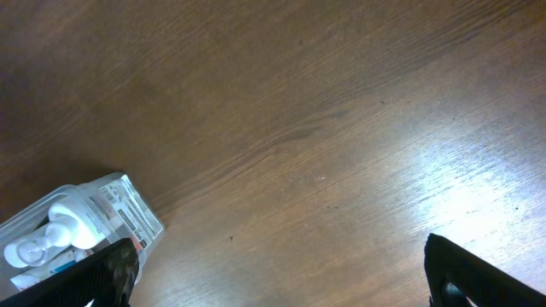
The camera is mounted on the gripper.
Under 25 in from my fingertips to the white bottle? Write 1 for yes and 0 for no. 1
